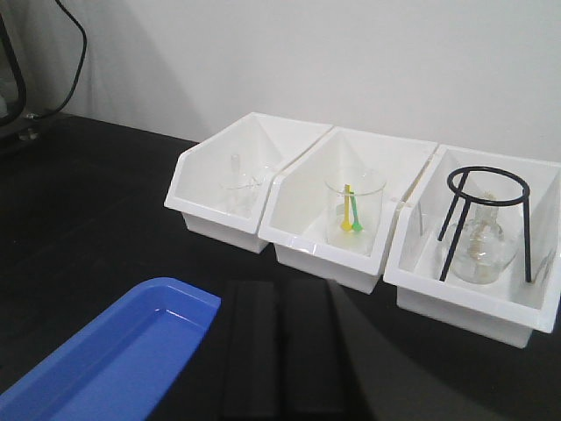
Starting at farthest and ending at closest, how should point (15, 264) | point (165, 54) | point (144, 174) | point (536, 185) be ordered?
1. point (165, 54)
2. point (144, 174)
3. point (15, 264)
4. point (536, 185)

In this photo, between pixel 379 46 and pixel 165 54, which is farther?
pixel 165 54

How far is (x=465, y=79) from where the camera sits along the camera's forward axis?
0.607 m

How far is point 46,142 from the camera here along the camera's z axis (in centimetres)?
96.4

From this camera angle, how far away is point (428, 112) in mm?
655

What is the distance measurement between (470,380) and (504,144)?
35.0cm

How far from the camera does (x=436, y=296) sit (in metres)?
0.433

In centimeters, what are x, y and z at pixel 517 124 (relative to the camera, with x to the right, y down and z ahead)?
(32.2, -10.0, 59.9)

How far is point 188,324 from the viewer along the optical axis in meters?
0.489

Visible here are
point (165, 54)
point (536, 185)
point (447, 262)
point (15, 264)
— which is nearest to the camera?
point (447, 262)

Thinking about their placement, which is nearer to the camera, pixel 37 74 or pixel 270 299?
pixel 270 299

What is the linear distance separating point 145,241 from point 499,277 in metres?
0.471

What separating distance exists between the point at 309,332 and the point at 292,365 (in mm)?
11

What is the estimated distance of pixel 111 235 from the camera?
0.650m

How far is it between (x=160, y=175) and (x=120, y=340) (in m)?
0.389

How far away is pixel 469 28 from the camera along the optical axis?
576mm

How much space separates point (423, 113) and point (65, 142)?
75.4cm

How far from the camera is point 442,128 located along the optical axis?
655 millimetres

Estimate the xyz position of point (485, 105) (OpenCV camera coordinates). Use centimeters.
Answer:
(28.3, -12.9, 61.0)

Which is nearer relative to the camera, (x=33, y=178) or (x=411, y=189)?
(x=411, y=189)

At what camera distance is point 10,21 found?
954 millimetres

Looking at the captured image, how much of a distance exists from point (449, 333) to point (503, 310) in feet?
0.243

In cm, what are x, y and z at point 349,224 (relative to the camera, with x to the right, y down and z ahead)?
(9.1, 3.6, 58.8)
